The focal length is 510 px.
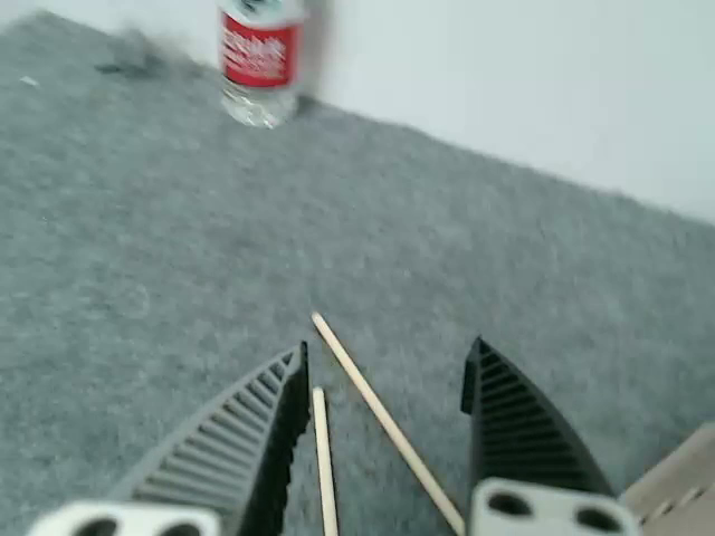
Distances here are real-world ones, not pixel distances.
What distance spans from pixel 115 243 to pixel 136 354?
88 millimetres

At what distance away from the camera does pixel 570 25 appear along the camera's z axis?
367 millimetres

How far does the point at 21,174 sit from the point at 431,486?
1.102ft

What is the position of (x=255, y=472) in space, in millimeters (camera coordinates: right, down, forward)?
(-15, 35, 86)

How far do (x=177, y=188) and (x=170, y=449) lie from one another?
30.6cm

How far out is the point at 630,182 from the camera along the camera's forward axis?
433mm

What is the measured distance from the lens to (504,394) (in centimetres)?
10.5

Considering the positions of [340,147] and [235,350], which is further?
[340,147]

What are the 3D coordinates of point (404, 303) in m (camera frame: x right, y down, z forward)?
(0.038, 0.026, 0.322)

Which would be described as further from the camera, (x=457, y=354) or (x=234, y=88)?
(x=234, y=88)

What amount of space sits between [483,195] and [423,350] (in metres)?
0.158

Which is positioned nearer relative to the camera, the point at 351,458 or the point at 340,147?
the point at 351,458

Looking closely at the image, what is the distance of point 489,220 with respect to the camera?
383 mm

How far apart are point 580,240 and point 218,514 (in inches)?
14.40

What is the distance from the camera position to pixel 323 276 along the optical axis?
328 millimetres

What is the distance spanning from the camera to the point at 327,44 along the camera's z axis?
44.6 cm

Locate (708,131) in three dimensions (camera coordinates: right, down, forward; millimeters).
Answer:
(272, -98, 379)

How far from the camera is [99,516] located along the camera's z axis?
0.240ft

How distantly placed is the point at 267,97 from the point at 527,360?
0.949ft

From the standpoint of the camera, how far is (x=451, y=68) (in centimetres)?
42.1

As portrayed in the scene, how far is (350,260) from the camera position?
33.9 cm
